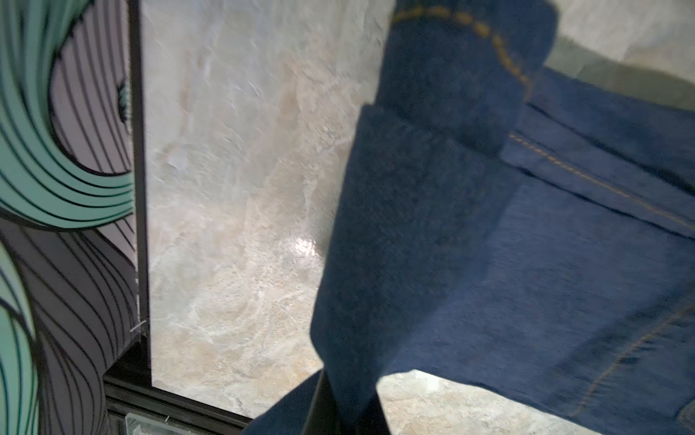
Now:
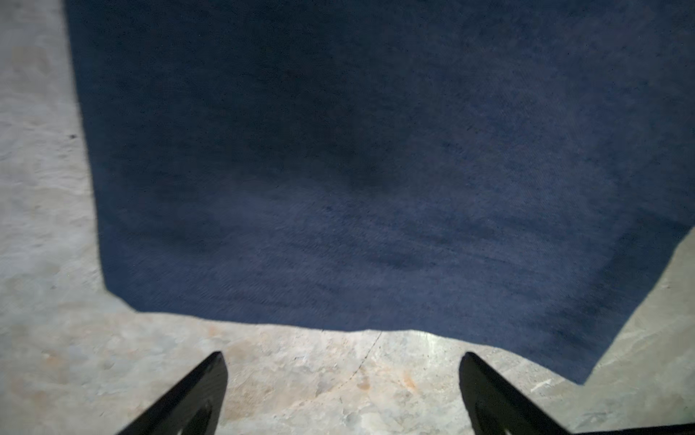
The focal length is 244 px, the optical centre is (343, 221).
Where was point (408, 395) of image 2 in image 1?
out of view
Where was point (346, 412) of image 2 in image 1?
out of view
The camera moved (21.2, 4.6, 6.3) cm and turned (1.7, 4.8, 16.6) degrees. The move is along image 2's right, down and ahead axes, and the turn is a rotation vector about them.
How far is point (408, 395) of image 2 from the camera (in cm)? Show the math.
Match in image 1: out of view, so can't triangulate
Depth ≈ 23.1 cm
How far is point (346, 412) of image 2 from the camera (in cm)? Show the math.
Match in image 1: out of view, so can't triangulate
Depth ≈ 23.2 cm
